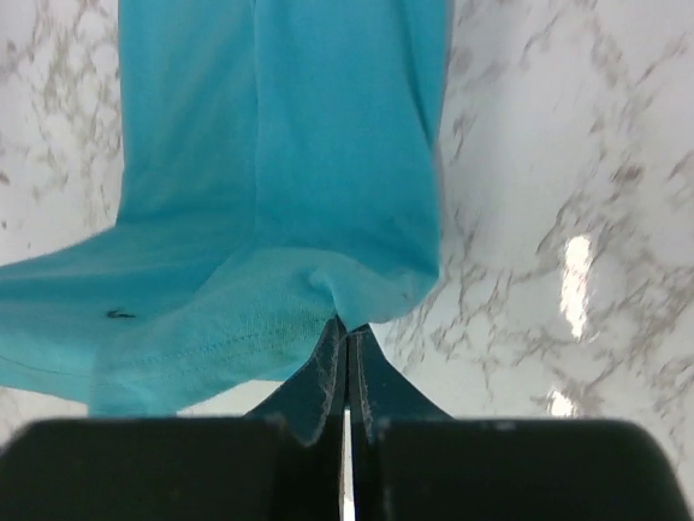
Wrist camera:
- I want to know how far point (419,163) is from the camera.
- 234 mm
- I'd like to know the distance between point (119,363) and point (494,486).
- 163 mm
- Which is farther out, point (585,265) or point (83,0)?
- point (83,0)
